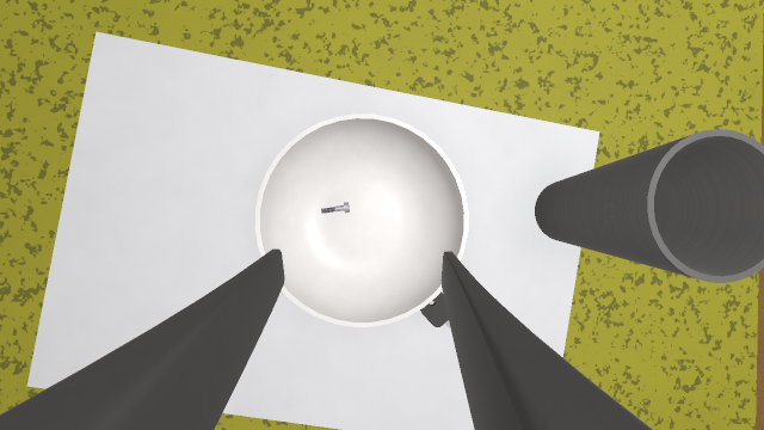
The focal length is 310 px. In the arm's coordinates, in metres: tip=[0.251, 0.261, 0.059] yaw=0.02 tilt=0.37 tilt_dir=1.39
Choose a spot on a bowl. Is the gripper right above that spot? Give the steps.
Bowl: at (380, 227)
Going straight down, the gripper lands at: (363, 242)
Offset right in the image: about 0.012 m
Offset up in the image: about 0.012 m
Image right, in the arm's axes = (cos(yaw), sin(yaw)) = (cos(0.02), sin(0.02)) = (1.000, 0.020)
Image up, in the arm's axes = (-sin(yaw), cos(yaw)) = (-0.020, 1.000)
Move = offset right * image right + offset up * image up = 0.012 * (1.000, 0.020) + 0.012 * (-0.020, 1.000) = (0.012, 0.012) m
Goal = tip + move = (0.251, 0.261) + (0.012, 0.012) = (0.263, 0.273) m
Length of the move = sqrt(0.012^2 + 0.012^2) = 0.017 m
Lined up (within 0.02 m)? 0.017 < 0.02, so yes
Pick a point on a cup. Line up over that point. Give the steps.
Cup: at (688, 207)
Going straight down, the gripper lands at: (363, 242)
Offset right in the image: about 0.184 m
Offset up in the image: about 0.027 m
Image right, in the arm's axes = (cos(yaw), sin(yaw)) = (cos(0.02), sin(0.02)) = (1.000, 0.020)
Image up, in the arm's axes = (-sin(yaw), cos(yaw)) = (-0.020, 1.000)
Move = offset right * image right + offset up * image up = 0.184 * (1.000, 0.020) + 0.027 * (-0.020, 1.000) = (0.183, 0.031) m
Goal = tip + move = (0.251, 0.261) + (0.183, 0.031) = (0.434, 0.292) m
Length of the move = sqrt(0.183^2 + 0.031^2) = 0.186 m
Lined up before moving (within 0.02 m)? 0.186 >= 0.02, so no
